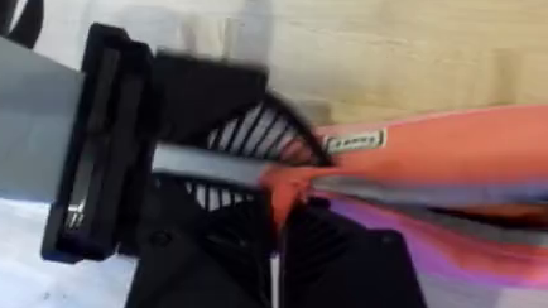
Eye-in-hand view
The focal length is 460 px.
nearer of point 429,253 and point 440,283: Point 429,253
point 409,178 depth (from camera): 0.257 m
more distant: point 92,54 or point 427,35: Point 427,35
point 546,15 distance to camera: 0.285 m
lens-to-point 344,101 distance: 0.317 m
